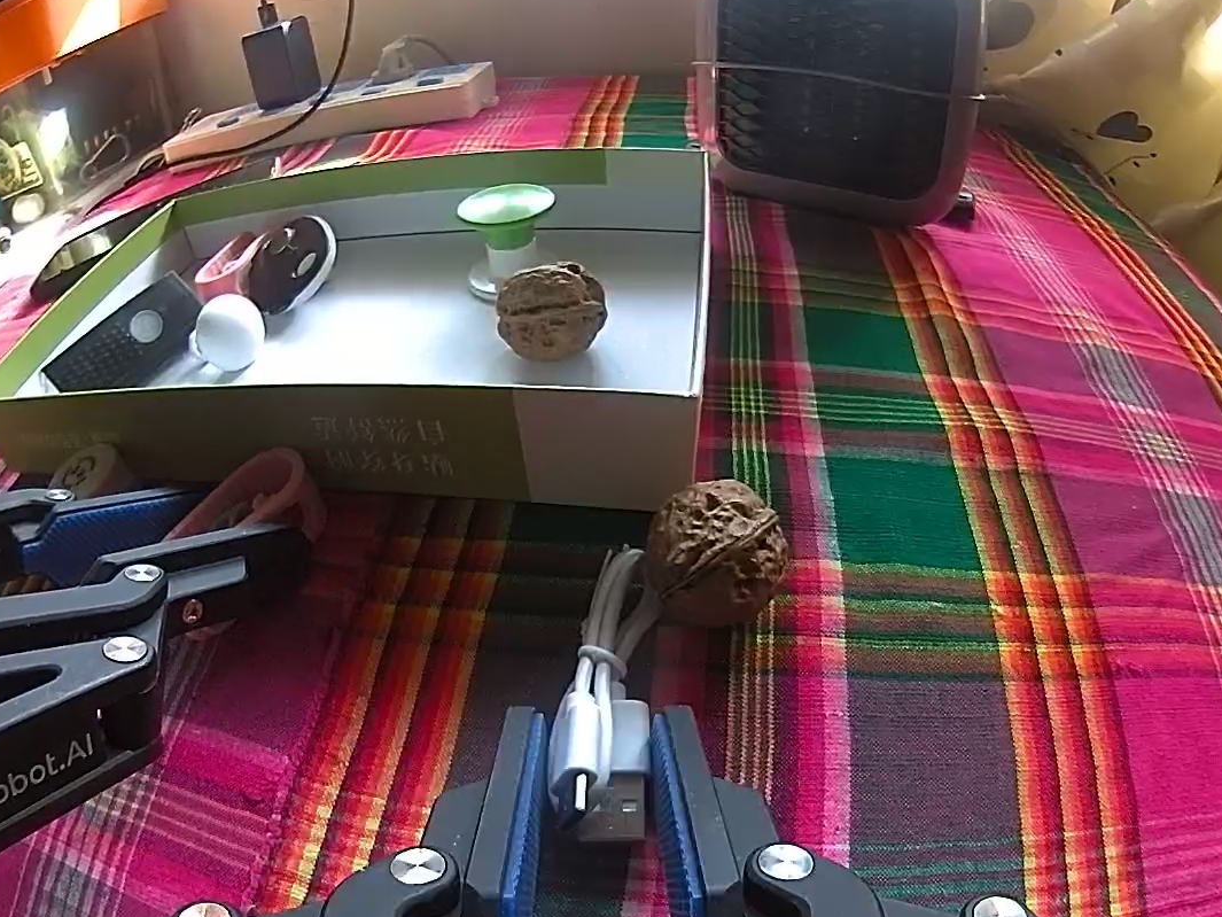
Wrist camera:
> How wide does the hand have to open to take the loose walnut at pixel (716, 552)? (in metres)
About 0.028 metres, judging by the image.
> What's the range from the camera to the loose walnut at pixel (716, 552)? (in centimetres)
Approximately 12.7 centimetres.
